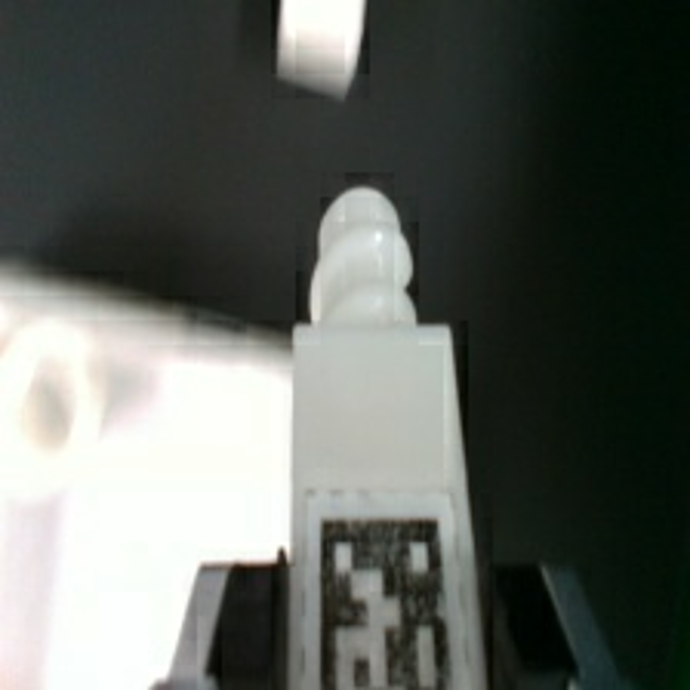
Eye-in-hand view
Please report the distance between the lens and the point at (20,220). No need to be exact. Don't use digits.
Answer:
Twenty centimetres
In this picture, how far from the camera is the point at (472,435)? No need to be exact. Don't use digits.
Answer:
Twenty-four centimetres
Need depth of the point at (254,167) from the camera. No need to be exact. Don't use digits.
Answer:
Twenty-two centimetres
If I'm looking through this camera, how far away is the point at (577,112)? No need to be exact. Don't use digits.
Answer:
Twenty-four centimetres
